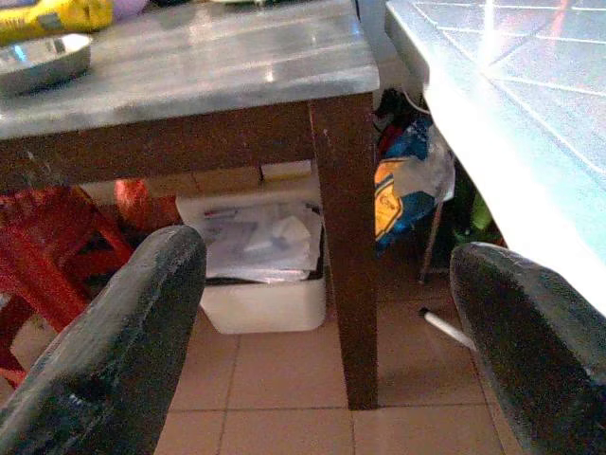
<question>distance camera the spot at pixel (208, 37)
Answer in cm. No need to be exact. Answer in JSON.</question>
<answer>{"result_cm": 51}</answer>
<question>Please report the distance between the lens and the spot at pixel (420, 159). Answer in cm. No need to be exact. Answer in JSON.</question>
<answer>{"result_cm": 78}</answer>
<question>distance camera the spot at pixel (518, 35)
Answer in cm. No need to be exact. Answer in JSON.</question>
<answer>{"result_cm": 37}</answer>
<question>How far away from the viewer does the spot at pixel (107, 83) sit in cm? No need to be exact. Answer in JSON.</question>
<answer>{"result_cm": 42}</answer>
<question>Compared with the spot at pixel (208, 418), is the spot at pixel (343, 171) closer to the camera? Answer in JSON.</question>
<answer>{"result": true}</answer>
